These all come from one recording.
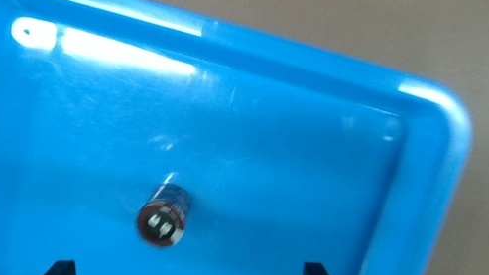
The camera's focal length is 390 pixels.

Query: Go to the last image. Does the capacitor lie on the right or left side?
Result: left
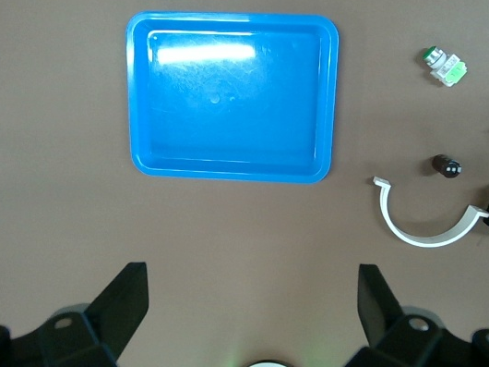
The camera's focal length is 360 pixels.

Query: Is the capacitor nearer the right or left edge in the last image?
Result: right
